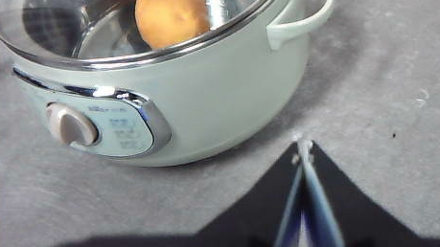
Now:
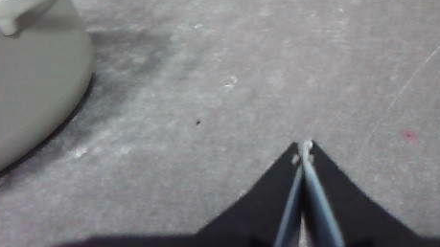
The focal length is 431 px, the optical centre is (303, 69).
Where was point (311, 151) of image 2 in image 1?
on the gripper
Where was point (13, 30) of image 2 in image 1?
[279, 47]
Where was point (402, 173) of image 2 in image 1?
out of view
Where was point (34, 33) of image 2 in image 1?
[288, 44]
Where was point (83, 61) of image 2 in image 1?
[305, 55]
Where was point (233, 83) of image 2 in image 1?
[425, 99]
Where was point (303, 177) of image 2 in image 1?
on the gripper
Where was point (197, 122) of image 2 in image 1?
[393, 134]
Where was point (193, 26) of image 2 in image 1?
[384, 13]
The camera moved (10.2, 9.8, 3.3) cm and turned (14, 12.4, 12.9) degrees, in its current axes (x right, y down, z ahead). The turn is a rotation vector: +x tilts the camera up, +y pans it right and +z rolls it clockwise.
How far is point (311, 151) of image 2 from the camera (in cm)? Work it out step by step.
Same point in image 1: it moves with the camera, so can't triangulate
Depth ≈ 12.4 cm
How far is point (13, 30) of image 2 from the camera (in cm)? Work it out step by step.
Same point in image 1: (279, 47)
Lens distortion: small
Without the rotation = (279, 47) rotated by (-14, -12.4, -12.9) degrees = (189, 171)
Shift in x = 189 - 13 = 176 px
Pixels from centre = 189 - 303 = -114 px
Depth = (focal length × move right - pixels from centre × move ahead) / shift = (431 × 10.2 - (-114) × 3.3) / 176 = (4396.2 - (-376.2)) / 176 = 4772.4 / 176 = 27.1 cm
